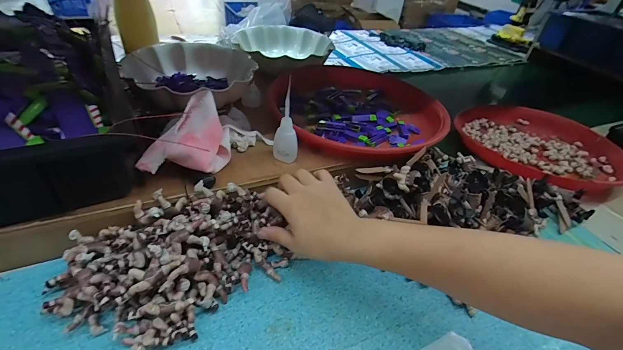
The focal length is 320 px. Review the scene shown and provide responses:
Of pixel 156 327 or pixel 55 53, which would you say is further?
pixel 55 53

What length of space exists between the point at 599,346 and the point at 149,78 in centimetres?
68.9

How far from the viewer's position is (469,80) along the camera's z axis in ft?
3.40

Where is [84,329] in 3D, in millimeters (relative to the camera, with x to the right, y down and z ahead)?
(-224, 153, 311)

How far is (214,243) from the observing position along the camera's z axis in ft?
1.20

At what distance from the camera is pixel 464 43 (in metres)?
1.18

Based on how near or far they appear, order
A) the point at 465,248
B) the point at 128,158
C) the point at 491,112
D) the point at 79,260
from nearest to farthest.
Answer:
the point at 465,248, the point at 79,260, the point at 128,158, the point at 491,112

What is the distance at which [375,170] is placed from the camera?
1.482 feet

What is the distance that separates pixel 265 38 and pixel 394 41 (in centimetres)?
53.4

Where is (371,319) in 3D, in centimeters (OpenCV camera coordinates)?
(6.8, 16.3, 35.6)

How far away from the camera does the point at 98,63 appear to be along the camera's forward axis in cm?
41.4

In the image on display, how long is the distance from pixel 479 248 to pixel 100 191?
1.314ft

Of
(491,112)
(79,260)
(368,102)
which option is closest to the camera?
(79,260)

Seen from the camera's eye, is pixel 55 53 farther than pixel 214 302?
Yes

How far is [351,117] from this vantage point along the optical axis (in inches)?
20.93

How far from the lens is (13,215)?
1.047 ft

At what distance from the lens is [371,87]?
674mm

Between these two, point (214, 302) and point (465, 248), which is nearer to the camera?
point (465, 248)

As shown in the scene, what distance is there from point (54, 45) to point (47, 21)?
9.3cm

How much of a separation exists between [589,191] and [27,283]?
0.82 metres

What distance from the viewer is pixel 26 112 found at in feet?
1.03

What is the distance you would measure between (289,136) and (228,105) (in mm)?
165

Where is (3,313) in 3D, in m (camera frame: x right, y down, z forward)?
(-0.310, 0.139, 0.317)
